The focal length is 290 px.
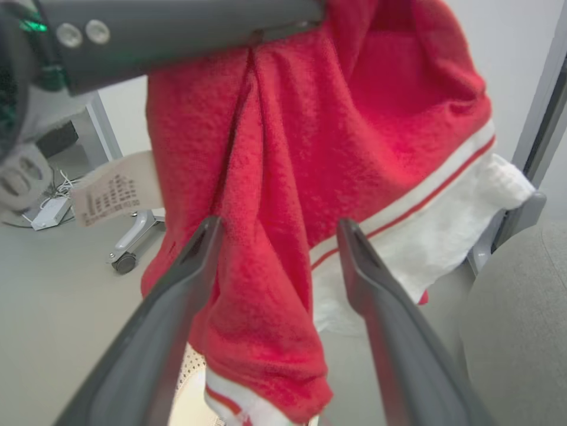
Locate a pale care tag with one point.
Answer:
[114,189]

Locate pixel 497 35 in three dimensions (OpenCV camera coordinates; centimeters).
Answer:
(36.1, -29.8, 46.8)

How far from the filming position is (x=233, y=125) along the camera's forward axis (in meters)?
0.11

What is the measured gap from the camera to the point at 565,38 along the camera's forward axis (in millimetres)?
445

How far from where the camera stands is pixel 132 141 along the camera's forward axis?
78.6 cm

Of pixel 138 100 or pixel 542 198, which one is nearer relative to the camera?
pixel 542 198

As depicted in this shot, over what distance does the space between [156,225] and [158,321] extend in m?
1.04

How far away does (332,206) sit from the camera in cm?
12.3

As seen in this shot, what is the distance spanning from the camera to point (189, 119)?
0.336ft

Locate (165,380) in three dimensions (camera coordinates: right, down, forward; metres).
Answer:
(-0.026, 0.036, 0.062)

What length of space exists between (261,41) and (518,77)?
0.61 meters

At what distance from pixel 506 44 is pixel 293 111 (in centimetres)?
57.6

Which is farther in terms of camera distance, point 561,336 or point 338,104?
point 561,336

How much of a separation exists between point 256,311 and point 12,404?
79.1 centimetres

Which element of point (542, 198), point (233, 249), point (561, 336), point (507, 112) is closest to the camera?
point (233, 249)

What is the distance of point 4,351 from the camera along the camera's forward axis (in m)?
0.65

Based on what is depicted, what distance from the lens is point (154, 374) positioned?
5.8 cm

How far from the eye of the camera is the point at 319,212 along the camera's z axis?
124 millimetres
